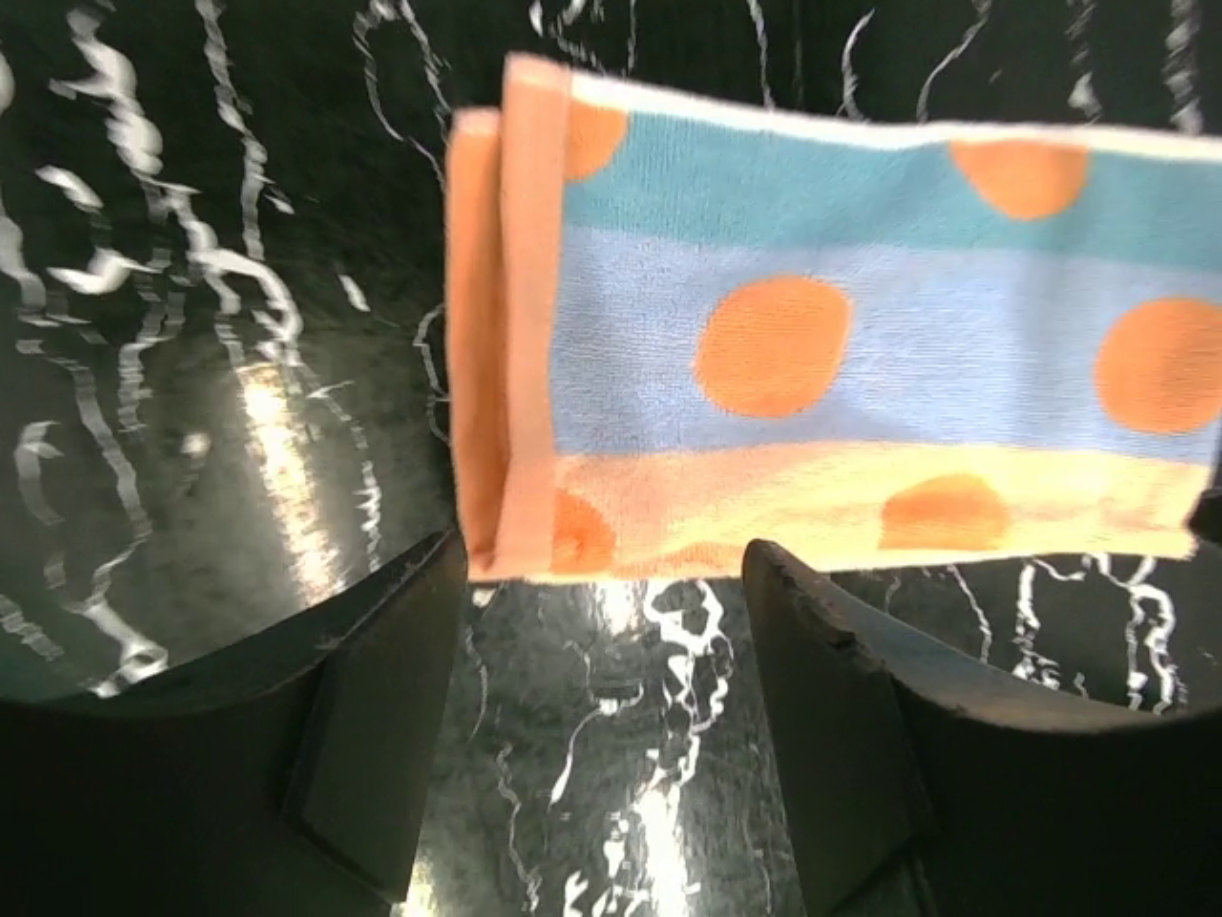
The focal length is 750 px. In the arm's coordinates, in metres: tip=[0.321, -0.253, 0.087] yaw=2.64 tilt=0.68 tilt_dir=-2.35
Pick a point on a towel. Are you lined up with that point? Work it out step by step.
Towel: pixel (860, 344)
Spot straight below the gripper: (559, 488)
Error right in the picture ≈ 0.084 m
Error up in the picture ≈ 0.040 m
Picture right, in the arm's axes = (cos(yaw), sin(yaw)) = (cos(2.64), sin(2.64)) = (-0.877, 0.481)
Picture up, in the arm's axes = (-sin(yaw), cos(yaw)) = (-0.481, -0.877)
Move = error right × picture right + error up × picture up = 0.084 × (-0.877, 0.481) + 0.040 × (-0.481, -0.877) = (-0.093, 0.005) m
Target = tip + move = (0.321, -0.253) + (-0.093, 0.005) = (0.228, -0.248) m
Distance to move = √((-0.093)² + 0.005²) = 0.093 m
Lined up (within 0.02 m)? 0.093 ≥ 0.02, so no
